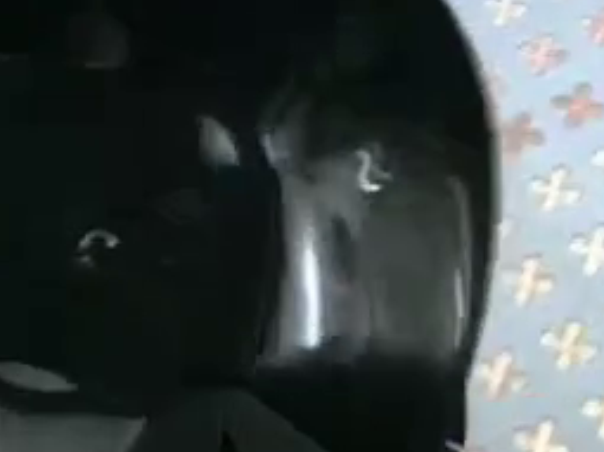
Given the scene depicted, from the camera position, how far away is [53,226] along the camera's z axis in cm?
13.7

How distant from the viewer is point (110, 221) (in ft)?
0.453

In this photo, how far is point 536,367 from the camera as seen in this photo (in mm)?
122

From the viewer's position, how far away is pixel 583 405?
120mm

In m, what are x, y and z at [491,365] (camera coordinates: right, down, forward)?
(0.028, 0.022, 0.123)

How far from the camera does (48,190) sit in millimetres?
139

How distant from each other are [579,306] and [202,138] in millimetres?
69

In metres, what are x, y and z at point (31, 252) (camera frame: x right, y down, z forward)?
(-0.050, 0.005, 0.135)

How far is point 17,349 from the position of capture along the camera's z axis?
5.11 inches

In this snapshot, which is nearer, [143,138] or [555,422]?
[555,422]

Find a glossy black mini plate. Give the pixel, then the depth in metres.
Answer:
(93, 218), 0.138 metres

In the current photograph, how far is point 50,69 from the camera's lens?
14.4 centimetres

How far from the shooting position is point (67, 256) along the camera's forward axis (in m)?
0.135

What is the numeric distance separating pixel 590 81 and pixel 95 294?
0.300ft

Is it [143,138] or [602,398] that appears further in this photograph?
[143,138]

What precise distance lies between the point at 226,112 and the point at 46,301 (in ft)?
0.160

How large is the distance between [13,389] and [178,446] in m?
0.058
